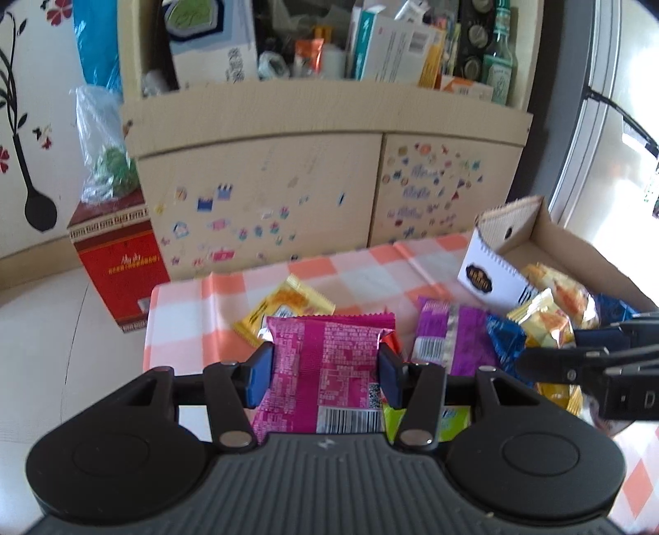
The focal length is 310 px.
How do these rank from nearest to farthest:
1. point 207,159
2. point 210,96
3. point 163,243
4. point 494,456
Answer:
point 494,456
point 210,96
point 207,159
point 163,243

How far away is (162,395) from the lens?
7.3cm

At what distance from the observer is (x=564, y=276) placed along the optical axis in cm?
28.1

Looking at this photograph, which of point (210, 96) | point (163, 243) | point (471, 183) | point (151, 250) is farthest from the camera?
point (151, 250)

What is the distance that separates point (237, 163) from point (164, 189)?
0.267 ft

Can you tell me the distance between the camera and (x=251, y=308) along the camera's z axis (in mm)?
316

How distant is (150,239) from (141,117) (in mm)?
313

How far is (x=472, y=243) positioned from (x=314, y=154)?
197 mm

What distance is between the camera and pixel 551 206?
43.3 centimetres

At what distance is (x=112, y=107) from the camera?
0.386 metres

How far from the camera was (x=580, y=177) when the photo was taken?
34.3cm

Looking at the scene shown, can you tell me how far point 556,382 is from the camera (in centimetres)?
10.4

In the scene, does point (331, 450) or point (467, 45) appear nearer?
point (331, 450)

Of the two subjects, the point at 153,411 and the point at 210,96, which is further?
the point at 210,96

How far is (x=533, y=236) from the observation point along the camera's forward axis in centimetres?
40.1

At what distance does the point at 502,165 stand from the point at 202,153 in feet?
1.377

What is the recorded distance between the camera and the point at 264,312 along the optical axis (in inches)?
11.45

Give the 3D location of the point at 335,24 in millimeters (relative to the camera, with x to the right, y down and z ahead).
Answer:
(12, -309, 283)

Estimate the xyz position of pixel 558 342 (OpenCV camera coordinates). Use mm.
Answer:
(121, 34, 123)

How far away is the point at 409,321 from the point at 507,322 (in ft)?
0.340

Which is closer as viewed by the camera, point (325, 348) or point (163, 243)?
point (325, 348)

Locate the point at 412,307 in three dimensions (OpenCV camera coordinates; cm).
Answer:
(9.2, 3.3, 31.9)

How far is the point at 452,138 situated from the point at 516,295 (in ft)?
0.695
